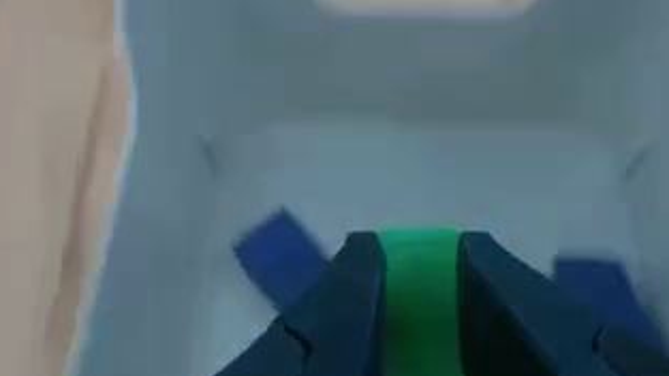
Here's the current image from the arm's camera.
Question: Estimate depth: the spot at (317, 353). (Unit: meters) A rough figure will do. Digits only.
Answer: 0.07

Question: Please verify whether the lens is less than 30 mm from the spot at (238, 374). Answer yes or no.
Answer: No

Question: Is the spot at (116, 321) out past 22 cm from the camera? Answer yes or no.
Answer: No

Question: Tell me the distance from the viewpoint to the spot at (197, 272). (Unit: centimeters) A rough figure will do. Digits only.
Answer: 20

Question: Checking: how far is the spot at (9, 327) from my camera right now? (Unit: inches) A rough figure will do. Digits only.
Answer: 8

